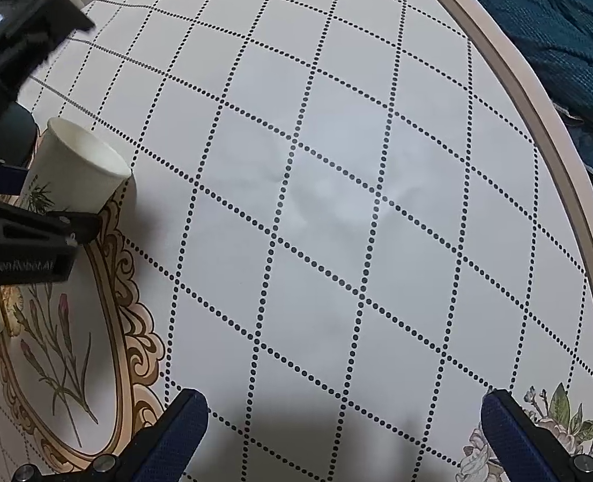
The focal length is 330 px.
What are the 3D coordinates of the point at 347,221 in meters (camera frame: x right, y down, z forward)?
(0.036, -0.015, 0.235)

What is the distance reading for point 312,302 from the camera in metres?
0.229

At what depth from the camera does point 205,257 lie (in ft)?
0.775

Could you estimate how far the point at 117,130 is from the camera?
0.834 feet

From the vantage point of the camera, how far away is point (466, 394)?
0.212 m

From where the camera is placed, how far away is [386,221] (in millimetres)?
234

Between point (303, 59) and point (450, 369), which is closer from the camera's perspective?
point (450, 369)

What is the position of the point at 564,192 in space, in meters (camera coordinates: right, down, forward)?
(0.244, -0.058, 0.229)

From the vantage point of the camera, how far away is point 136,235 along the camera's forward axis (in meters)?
0.241

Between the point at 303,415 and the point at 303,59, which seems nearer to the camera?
the point at 303,415

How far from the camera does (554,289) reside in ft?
0.719

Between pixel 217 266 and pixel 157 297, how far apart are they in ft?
0.180

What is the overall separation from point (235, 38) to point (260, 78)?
60mm

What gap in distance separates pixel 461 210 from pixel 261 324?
6.85 inches

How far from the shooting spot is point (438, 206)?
0.767 feet

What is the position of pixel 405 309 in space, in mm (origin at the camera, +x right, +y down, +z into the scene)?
(78, 48, 225)

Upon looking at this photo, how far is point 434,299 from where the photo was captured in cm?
22.5

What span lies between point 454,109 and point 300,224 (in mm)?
167

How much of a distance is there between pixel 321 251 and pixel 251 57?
7.18 inches

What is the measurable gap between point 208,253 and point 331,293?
0.094m
